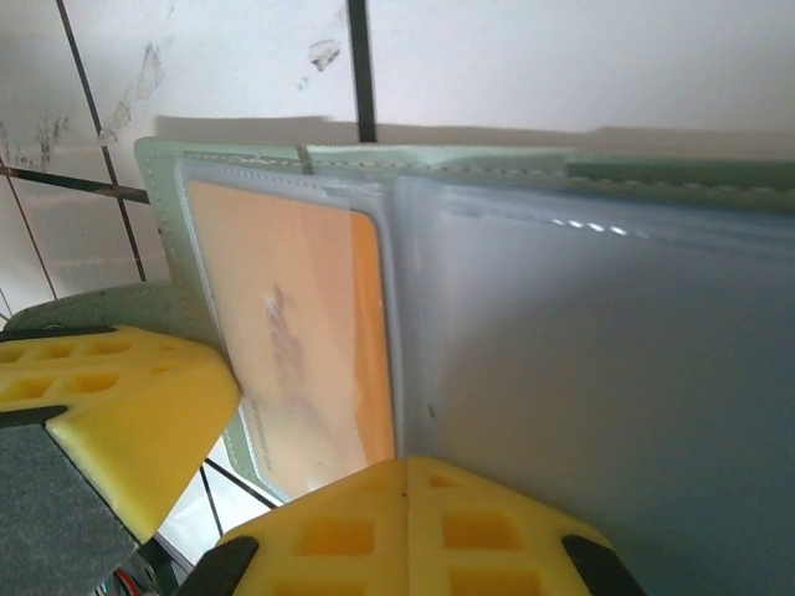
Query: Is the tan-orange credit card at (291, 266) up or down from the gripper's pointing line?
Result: up
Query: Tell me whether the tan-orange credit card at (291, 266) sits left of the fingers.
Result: yes
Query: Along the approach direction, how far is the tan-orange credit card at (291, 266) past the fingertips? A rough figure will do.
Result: roughly 2 centimetres
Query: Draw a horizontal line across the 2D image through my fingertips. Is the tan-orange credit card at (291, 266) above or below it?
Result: above
